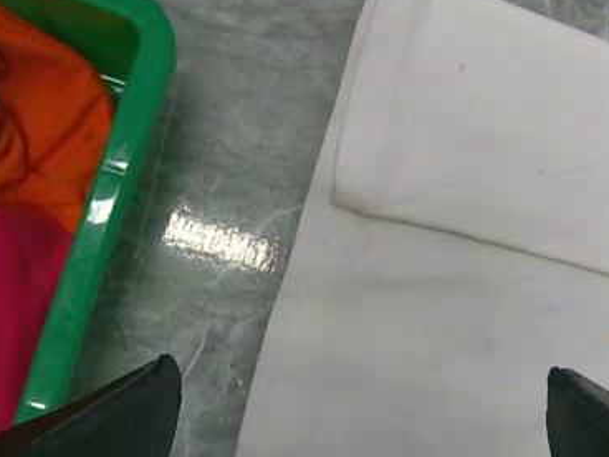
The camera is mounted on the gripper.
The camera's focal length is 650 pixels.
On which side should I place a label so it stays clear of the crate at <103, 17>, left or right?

right

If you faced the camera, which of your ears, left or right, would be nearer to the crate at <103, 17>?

right

